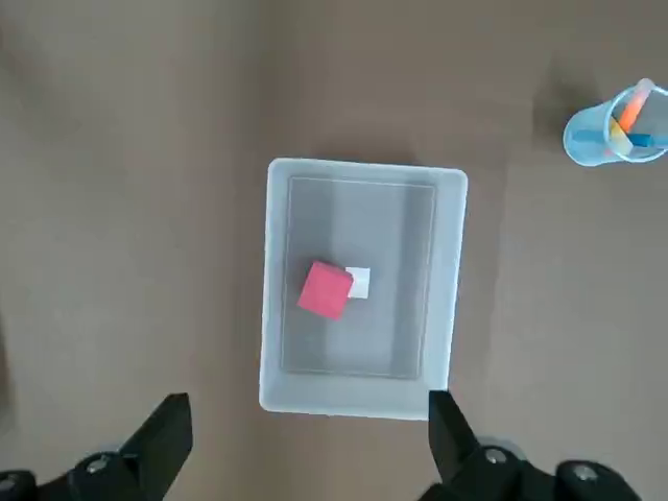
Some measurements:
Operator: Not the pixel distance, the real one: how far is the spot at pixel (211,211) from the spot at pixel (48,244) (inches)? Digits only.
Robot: 9.9
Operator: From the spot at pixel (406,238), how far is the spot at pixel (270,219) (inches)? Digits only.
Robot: 8.2
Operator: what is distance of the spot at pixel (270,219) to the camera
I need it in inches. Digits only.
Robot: 19.7
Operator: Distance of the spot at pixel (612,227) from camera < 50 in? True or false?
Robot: true
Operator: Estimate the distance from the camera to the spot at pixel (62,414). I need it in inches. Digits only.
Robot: 24.8
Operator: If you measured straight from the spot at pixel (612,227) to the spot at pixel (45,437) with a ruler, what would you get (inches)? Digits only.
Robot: 36.6
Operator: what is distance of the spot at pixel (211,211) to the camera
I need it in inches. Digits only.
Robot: 23.3
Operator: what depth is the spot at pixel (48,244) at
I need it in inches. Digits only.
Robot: 23.5
